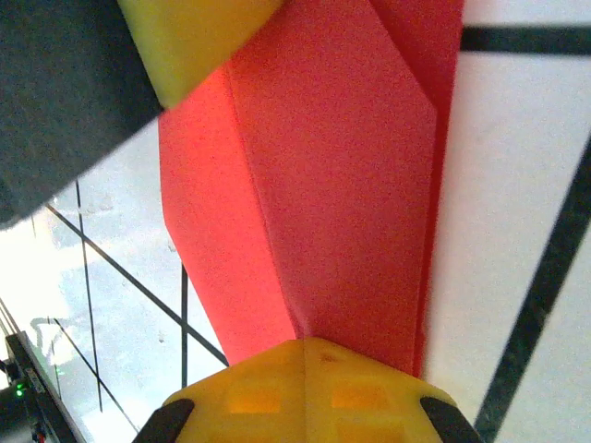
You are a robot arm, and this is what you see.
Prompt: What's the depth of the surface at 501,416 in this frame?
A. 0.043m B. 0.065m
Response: B. 0.065m

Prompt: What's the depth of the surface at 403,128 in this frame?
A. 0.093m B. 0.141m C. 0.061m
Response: C. 0.061m

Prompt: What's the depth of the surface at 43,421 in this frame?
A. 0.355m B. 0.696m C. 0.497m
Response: A. 0.355m

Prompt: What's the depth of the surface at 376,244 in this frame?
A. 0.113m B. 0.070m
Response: B. 0.070m

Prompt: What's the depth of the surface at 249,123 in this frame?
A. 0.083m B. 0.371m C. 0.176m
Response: A. 0.083m

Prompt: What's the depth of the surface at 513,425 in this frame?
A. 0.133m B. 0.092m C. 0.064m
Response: C. 0.064m

